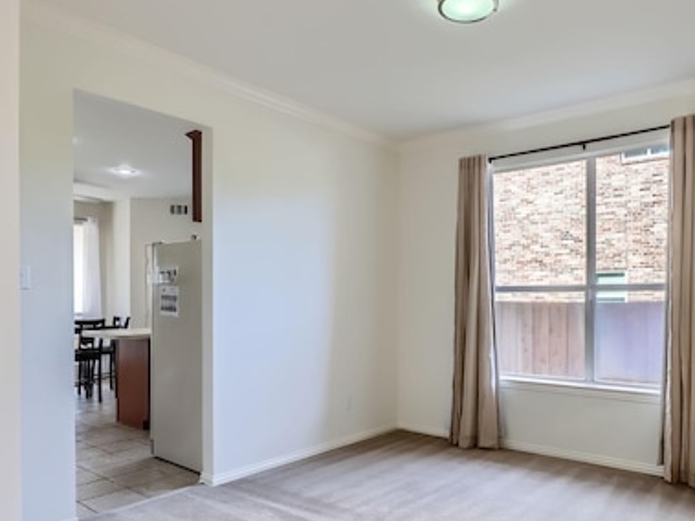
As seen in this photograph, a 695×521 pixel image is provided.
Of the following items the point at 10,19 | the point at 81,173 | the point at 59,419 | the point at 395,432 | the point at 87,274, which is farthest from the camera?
the point at 87,274

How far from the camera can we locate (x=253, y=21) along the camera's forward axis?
3173 mm

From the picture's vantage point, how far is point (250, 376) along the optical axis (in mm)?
4054

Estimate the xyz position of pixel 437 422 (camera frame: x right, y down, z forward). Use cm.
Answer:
(86, 153, 499)

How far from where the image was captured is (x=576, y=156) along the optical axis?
4.29 metres

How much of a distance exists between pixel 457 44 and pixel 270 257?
2008mm

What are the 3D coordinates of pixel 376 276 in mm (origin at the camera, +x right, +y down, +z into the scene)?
(297, 159, 5207)

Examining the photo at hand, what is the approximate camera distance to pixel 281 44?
11.3 ft

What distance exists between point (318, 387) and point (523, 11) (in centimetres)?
312

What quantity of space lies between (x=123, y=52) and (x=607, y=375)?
13.0 feet

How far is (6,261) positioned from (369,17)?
81.9 inches

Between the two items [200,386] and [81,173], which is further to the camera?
[81,173]

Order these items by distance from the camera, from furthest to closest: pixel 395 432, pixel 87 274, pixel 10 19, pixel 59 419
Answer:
pixel 87 274
pixel 395 432
pixel 59 419
pixel 10 19

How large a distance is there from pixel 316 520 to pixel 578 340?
8.18 ft

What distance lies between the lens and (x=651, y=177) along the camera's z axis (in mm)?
3917

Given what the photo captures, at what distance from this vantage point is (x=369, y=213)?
516cm

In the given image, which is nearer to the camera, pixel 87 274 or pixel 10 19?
pixel 10 19

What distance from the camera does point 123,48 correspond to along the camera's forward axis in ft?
11.4

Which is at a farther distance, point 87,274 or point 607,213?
point 87,274

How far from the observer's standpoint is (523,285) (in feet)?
15.0

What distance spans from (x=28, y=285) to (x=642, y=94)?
162 inches

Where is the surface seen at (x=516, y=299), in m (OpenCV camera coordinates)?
(1.48, 0.35, 4.63)

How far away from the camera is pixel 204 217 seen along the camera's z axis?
3956 mm
